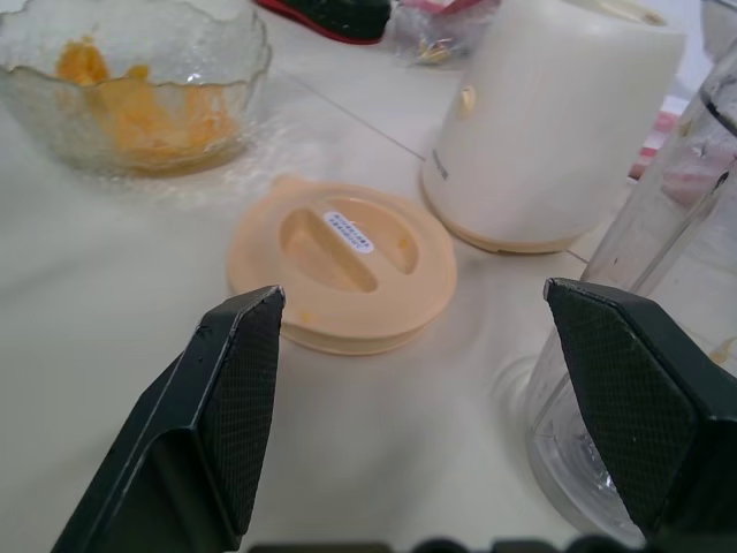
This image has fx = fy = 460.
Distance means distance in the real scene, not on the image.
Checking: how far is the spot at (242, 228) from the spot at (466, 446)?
6.5 inches.
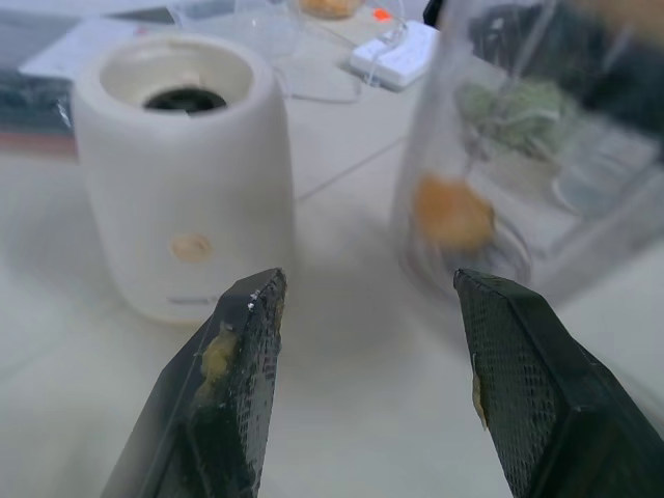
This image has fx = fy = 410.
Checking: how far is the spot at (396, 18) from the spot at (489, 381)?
29.9 inches.
